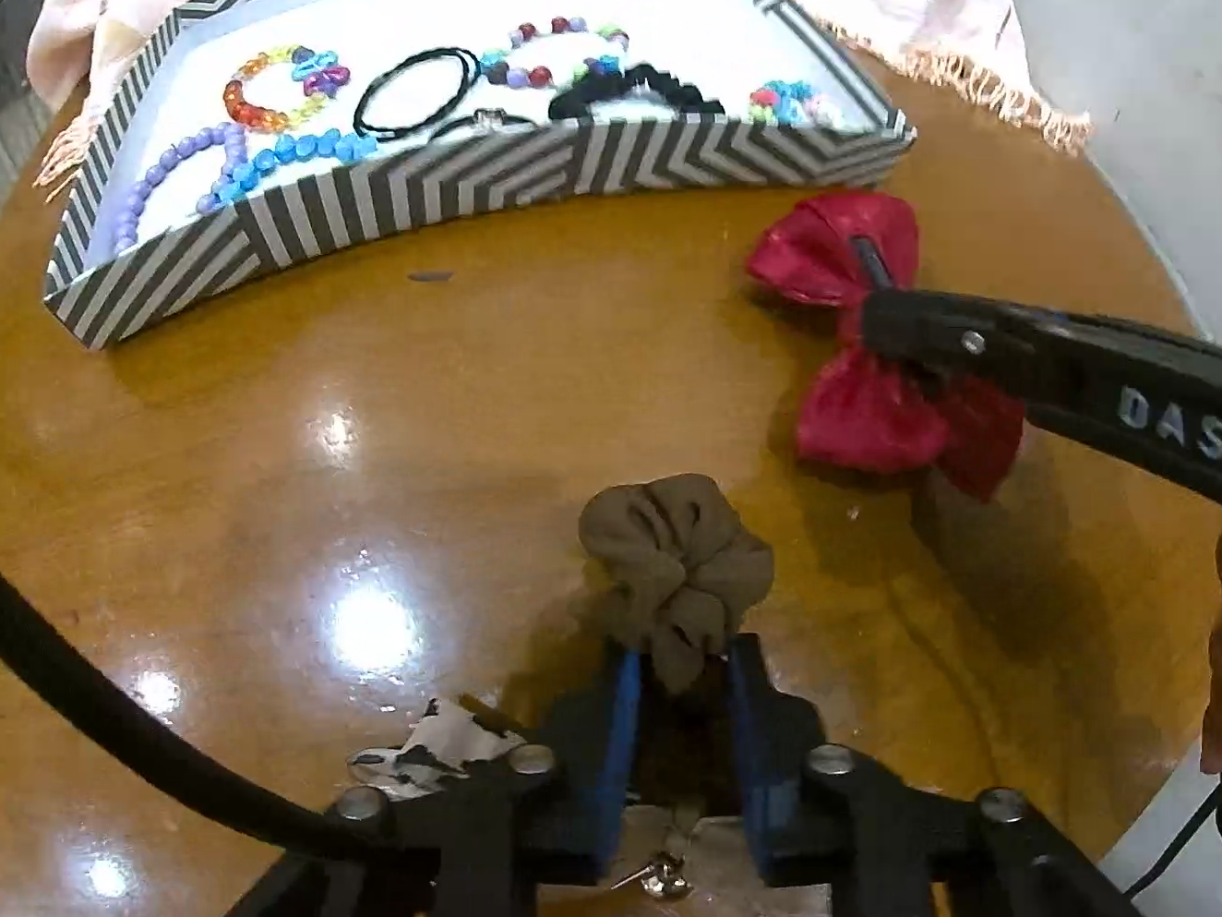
In a pixel editor, which arrow, right or left, would you hold to drag a marker placed on the red bow at 867,416 over to the brown scrunchie at 682,558? Answer in JSON. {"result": "left"}
If the brown scrunchie at 682,558 were nudged slightly to the right from the camera's view, would the brown scrunchie at 682,558 and the red bow at 867,416 end up further apart or closer together? Answer in JSON. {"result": "closer together"}
Would the centre of the photo get closer to the striped box at 379,196 if the striped box at 379,196 were nudged slightly rightward? Answer in JSON. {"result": "yes"}
